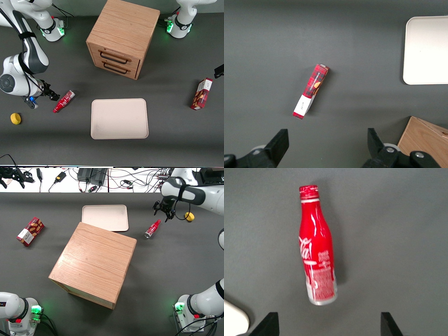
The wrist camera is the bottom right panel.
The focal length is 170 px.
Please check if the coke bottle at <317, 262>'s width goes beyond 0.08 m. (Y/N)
N
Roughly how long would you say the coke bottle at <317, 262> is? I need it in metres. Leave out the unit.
0.179
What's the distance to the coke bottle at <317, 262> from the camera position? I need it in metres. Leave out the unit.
0.251
